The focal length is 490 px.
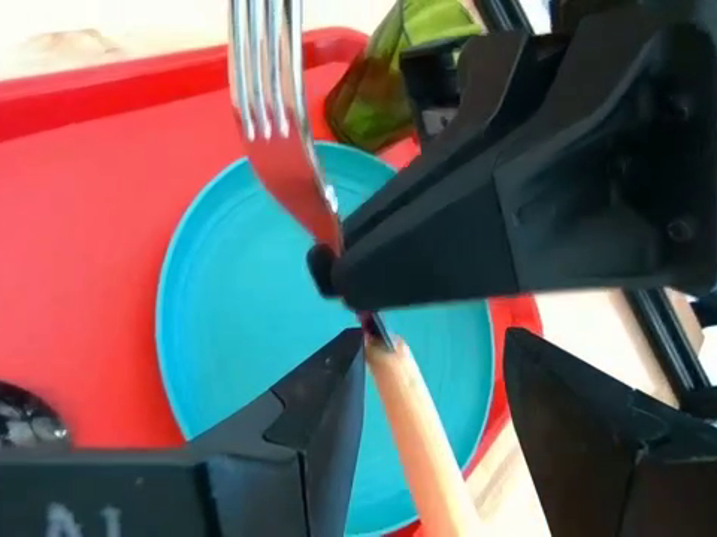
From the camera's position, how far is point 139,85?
28.8cm

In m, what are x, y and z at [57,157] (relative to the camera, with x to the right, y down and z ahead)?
(-0.159, -0.059, 0.265)

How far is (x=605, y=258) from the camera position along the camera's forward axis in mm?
94

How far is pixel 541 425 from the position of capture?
0.269 feet

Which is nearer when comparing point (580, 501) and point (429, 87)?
point (580, 501)

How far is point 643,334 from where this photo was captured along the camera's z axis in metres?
0.598

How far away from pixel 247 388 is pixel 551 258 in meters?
0.226

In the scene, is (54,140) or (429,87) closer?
(429,87)

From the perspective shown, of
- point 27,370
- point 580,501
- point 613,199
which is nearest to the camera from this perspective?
point 580,501

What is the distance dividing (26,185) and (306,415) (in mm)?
253

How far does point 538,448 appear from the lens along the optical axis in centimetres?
8.4

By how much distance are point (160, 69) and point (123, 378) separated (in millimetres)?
179

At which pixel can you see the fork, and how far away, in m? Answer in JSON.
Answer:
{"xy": [281, 134], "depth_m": 0.078}

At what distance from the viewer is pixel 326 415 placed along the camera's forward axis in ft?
0.234

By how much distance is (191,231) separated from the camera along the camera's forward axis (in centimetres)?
27.4

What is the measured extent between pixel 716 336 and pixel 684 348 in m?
0.168

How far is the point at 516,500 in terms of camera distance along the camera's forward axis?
1.300 feet

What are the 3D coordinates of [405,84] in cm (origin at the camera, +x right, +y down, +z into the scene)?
(1.7, -6.7, 17.6)
